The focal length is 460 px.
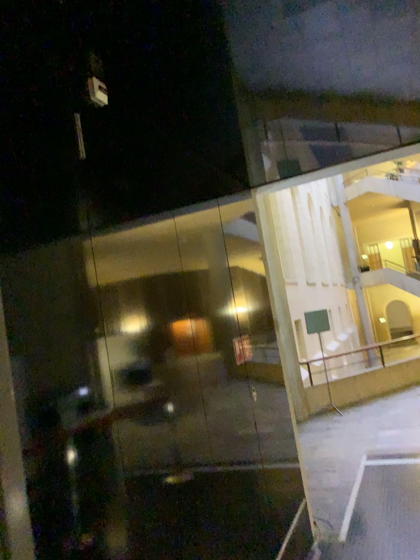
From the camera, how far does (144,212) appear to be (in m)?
2.06

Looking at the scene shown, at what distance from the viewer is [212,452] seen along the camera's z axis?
2230 mm

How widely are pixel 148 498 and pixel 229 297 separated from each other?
154cm

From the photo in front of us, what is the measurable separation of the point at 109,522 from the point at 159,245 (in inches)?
44.7

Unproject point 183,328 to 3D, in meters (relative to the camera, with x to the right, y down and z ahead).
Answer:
(-0.12, 0.25, 2.13)

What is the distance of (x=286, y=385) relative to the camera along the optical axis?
3.90 metres

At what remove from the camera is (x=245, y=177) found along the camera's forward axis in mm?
3906

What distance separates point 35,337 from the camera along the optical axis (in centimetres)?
129

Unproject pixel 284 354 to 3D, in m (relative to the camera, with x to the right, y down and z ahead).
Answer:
(0.62, 0.67, 3.84)

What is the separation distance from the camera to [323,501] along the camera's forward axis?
450 cm

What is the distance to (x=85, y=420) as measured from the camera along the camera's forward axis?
143 centimetres

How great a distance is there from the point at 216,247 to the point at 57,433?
1719 millimetres

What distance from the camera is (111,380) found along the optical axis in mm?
1614

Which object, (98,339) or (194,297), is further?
(194,297)

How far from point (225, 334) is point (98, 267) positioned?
1.34 m

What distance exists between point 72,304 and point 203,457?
1.09 m

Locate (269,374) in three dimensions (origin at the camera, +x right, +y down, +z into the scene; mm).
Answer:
(450, 750, 3477)

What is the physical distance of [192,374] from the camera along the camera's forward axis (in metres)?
2.13

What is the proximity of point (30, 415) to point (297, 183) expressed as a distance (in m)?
3.06
